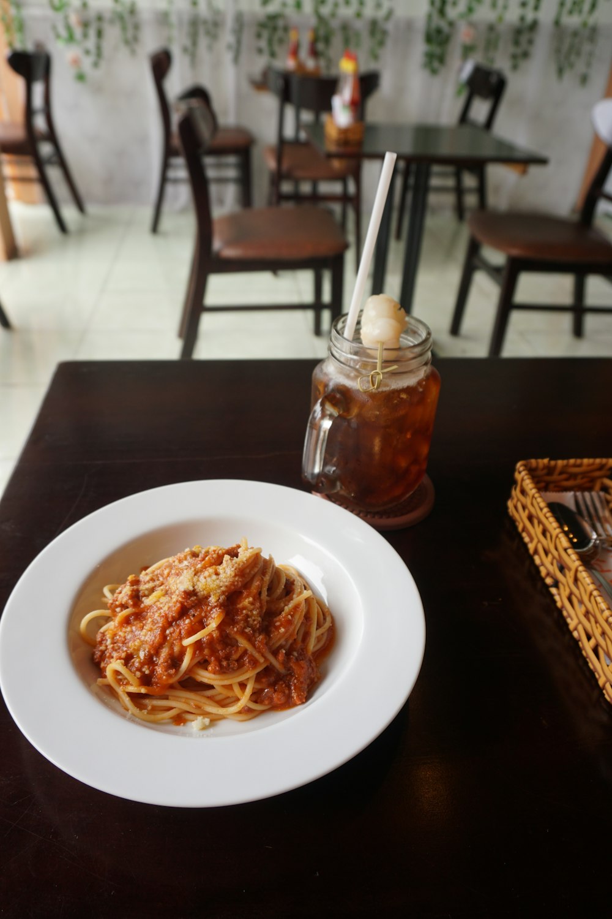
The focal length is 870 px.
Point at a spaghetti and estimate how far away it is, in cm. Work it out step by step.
Location: (211, 637)
Opposite edges: (88, 642), (332, 626)
Apparent size = sqrt((332 - 88)^2 + (642 - 626)^2) = 245 px
Physical size ≈ 14.1 cm
Distance = focal length * physical size / apparent size = 870 * 14.1 / 245 = 50.1 cm
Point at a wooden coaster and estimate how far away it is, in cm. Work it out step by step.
Location: (398, 512)
Opposite edges: (313, 494), (433, 503)
Apparent size = sqrt((433 - 313)^2 + (503 - 494)^2) = 120 px
Physical size ≈ 8.9 cm
Distance = focal length * physical size / apparent size = 870 * 8.9 / 120 = 64.5 cm
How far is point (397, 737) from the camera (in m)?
0.492
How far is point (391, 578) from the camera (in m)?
0.527
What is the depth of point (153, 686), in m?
0.493
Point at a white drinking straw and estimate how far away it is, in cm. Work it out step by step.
Location: (369, 242)
Opposite edges: (347, 337), (391, 154)
Apparent size = sqrt((391 - 347)^2 + (337 - 154)^2) = 188 px
Physical size ≈ 11.8 cm
Distance = focal length * physical size / apparent size = 870 * 11.8 / 188 = 54.6 cm
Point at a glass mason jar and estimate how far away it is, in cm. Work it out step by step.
Location: (371, 418)
Opposite edges: (351, 508), (408, 317)
Apparent size = sqrt((408 - 351)^2 + (508 - 317)^2) = 199 px
Physical size ≈ 13.7 cm
Distance = focal length * physical size / apparent size = 870 * 13.7 / 199 = 59.9 cm
